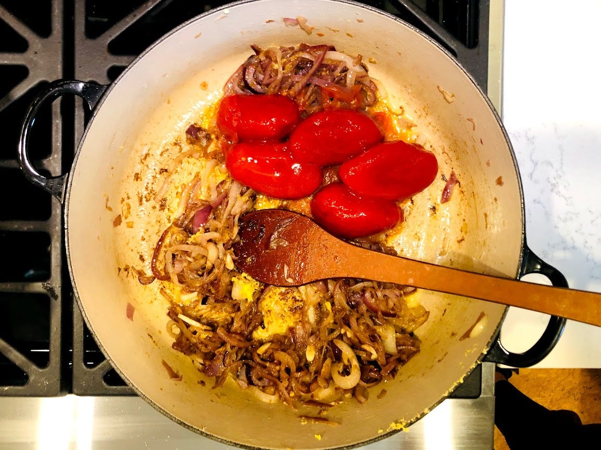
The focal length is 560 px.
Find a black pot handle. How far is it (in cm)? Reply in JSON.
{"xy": [30, 118], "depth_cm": 35.7}
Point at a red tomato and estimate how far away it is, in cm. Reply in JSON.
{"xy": [390, 170], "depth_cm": 39.3}
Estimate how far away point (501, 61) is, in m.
0.407
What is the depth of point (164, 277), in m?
0.423
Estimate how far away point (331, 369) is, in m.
0.404
